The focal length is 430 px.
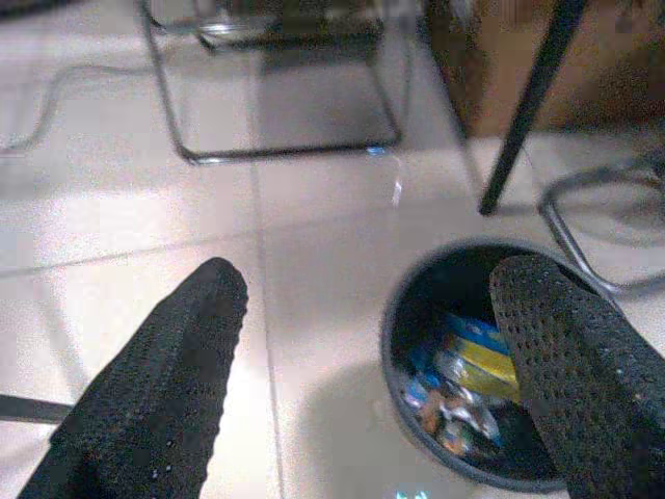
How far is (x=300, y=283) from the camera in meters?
0.76

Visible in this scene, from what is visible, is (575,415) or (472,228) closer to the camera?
(575,415)

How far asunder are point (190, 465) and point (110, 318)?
0.77 metres

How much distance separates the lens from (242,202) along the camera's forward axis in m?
0.84

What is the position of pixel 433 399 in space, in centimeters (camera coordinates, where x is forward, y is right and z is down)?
(60.0, 14.0, 21.3)

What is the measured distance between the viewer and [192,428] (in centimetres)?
7.0

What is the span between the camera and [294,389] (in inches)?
26.24

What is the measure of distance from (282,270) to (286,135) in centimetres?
31.3

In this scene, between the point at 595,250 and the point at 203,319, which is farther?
the point at 595,250

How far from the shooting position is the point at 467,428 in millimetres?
587

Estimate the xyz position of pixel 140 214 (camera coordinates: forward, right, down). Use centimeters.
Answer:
(83.2, -38.1, -6.9)

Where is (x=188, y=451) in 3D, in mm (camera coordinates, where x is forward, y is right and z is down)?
(68, -24, 33)

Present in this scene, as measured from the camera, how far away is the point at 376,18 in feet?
3.45

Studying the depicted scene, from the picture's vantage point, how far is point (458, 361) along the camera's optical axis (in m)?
0.60

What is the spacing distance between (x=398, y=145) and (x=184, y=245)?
473 millimetres

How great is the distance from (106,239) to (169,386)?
854 millimetres

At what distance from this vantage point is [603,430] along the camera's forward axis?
63 millimetres

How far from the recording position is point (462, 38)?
842 mm

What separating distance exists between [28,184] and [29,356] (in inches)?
14.88

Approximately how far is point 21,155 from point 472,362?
998mm

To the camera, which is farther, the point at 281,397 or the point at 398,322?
the point at 281,397

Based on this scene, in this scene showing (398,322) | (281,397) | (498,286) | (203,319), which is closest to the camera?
(203,319)

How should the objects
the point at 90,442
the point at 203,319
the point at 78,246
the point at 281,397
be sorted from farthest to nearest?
the point at 78,246, the point at 281,397, the point at 203,319, the point at 90,442
